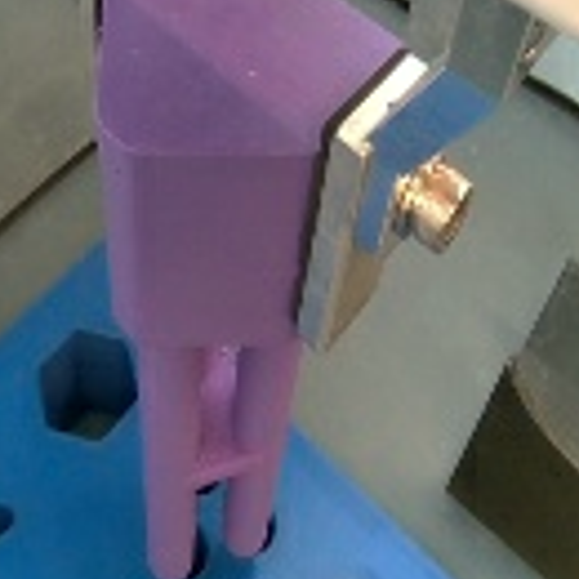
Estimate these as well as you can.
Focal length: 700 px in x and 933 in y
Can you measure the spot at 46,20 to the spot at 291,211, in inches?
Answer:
approx. 12.6 inches
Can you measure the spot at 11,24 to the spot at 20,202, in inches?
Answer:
approx. 2.9 inches
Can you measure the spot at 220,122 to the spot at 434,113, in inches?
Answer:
approx. 1.4 inches
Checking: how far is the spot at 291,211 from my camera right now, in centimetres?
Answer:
approx. 12.3 centimetres
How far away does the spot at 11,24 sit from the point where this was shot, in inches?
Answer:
approx. 14.7 inches
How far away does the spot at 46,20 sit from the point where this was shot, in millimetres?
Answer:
approx. 391 millimetres
